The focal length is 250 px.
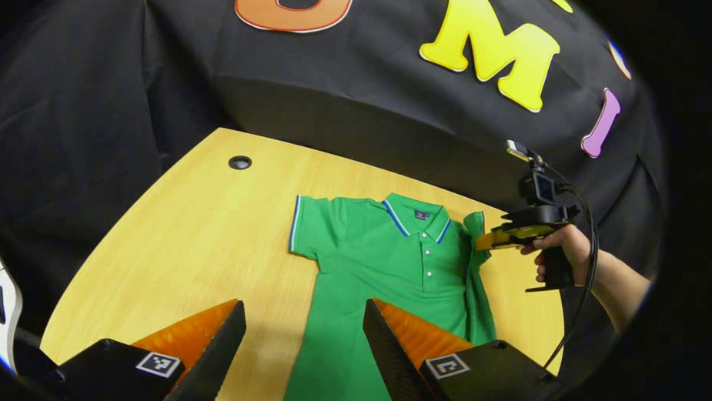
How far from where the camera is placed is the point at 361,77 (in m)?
0.457

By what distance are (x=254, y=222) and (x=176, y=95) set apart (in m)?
0.463

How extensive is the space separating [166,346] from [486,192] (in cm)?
78.3

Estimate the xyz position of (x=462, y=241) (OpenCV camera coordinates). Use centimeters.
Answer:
(23.7, 9.7, 49.8)

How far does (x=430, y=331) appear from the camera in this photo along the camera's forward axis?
0.105 metres

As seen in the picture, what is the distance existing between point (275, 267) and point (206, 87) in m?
0.507

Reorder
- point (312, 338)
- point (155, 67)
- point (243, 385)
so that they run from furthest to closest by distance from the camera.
1. point (155, 67)
2. point (312, 338)
3. point (243, 385)

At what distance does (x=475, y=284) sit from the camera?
39.3 cm

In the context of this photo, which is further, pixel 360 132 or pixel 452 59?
pixel 360 132

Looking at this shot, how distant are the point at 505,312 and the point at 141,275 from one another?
2.147 ft

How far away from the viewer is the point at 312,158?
1.899 ft

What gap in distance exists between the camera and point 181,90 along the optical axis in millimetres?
451

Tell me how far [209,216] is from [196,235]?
5.0 cm

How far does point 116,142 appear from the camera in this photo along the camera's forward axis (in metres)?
0.374

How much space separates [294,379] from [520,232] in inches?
14.94

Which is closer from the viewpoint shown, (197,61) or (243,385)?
(243,385)

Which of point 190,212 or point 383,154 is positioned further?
point 383,154

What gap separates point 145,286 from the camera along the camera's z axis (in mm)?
219

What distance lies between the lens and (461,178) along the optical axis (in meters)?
0.642

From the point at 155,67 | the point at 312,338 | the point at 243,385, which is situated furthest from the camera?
the point at 155,67

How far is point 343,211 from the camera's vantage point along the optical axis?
1.479 ft

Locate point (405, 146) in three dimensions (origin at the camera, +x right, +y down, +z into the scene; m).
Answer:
(0.124, -0.149, 0.585)

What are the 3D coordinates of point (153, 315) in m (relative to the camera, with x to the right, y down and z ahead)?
(-0.245, 0.164, 0.196)
